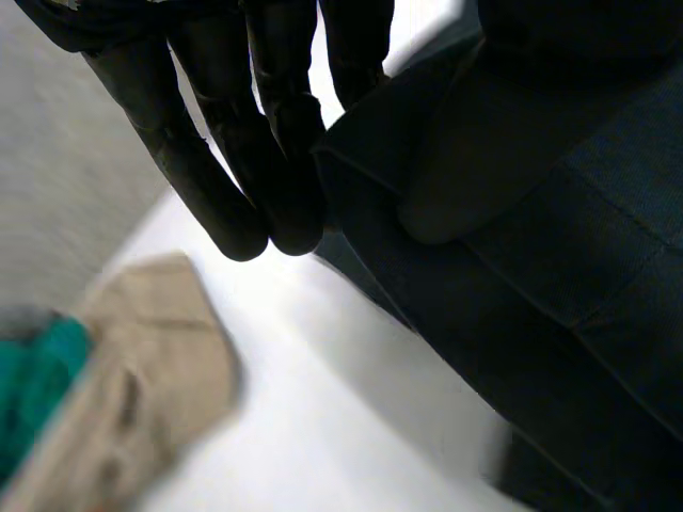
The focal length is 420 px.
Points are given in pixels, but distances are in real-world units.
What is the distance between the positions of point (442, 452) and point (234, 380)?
150mm

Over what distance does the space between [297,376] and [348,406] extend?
44 millimetres

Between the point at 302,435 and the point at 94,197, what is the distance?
516 mm

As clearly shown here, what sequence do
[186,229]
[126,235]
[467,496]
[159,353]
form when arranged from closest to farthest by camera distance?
1. [467,496]
2. [159,353]
3. [186,229]
4. [126,235]

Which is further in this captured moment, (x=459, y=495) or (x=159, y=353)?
(x=159, y=353)

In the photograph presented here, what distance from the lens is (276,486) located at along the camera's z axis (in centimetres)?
23.0

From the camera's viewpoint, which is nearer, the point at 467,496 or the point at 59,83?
the point at 467,496

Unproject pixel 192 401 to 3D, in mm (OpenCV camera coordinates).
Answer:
(-97, 92, 270)

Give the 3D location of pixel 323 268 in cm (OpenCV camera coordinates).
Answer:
(-1.4, 0.7, 31.5)

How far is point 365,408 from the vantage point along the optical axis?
235 mm

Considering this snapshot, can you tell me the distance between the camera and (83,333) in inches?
13.90

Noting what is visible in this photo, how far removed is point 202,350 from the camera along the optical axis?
0.930ft

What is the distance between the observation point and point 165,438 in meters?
0.271

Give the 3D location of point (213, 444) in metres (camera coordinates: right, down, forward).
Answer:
(-0.082, 0.118, 0.265)

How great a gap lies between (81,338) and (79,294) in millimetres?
322

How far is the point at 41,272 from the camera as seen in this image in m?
0.581

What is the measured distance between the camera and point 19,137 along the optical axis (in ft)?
1.706

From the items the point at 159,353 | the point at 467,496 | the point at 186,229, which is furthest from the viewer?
the point at 186,229

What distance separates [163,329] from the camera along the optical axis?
30.1 cm

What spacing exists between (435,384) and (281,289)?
146mm

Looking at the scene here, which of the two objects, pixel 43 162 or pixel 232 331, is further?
pixel 43 162

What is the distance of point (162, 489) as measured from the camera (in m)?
0.267

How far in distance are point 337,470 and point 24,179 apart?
0.560 meters
